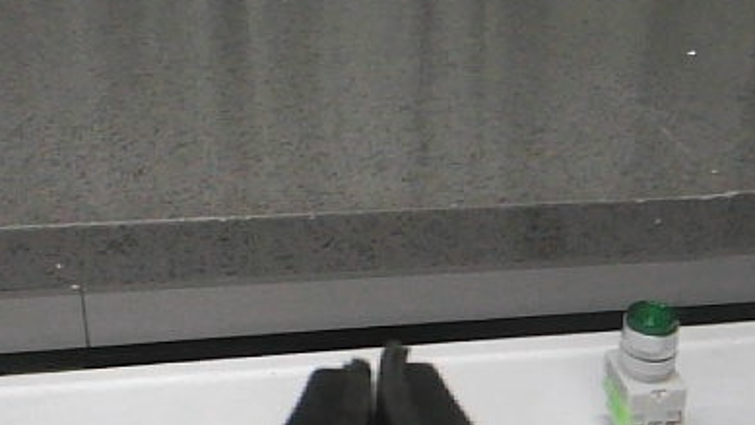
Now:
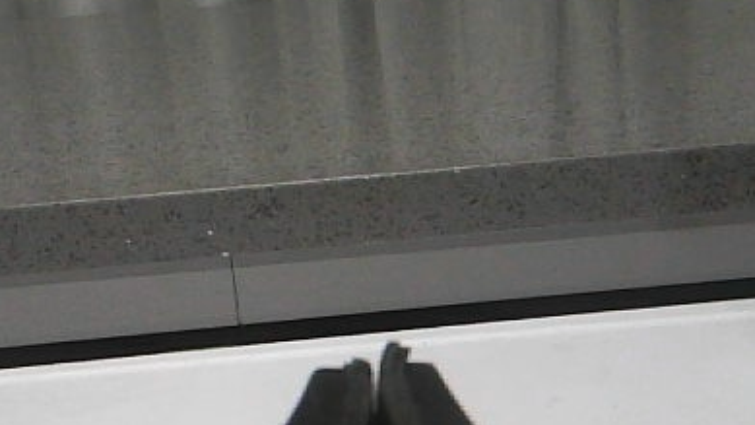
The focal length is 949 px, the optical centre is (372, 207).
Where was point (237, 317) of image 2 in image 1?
[82, 340]
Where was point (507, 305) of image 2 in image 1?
[354, 333]
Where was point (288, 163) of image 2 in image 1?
[143, 194]
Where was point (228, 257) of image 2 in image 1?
[77, 288]
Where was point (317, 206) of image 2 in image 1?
[171, 244]
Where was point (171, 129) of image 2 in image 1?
[21, 132]
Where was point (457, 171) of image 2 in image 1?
[311, 217]
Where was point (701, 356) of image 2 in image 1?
[526, 398]
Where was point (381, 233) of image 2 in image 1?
[234, 271]
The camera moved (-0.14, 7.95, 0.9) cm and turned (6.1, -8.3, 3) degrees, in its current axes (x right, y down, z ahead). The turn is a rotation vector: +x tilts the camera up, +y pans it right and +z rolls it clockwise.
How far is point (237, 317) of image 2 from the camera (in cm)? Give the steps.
Match in image 1: (82, 340)
Lens distortion: small
Corrected for the turn = (82, 340) rotated by (-6.1, 8.3, -3) degrees = (232, 450)
Parallax in y = 450 - 317 = 133 px
Pixels from centre = 450 - 207 = 243 px
Depth = (focal length * move down - pixels from centre * move ahead) / parallax = (949 * 7.95 - 243 * 0.9) / 133 = (7544.55 - 218.7) / 133 = 7325.85 / 133 = 55.1 cm
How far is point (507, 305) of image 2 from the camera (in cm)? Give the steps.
Match in image 1: (354, 333)
Lens distortion: small
Corrected for the turn = (354, 333) rotated by (-6.1, 8.3, -3) degrees = (503, 436)
Parallax in y = 436 - 305 = 131 px
Pixels from centre = 436 - 207 = 229 px
Depth = (focal length * move down - pixels from centre * move ahead) / parallax = (949 * 7.95 - 229 * 0.9) / 131 = (7544.55 - 206.1) / 131 = 7338.45 / 131 = 56.0 cm
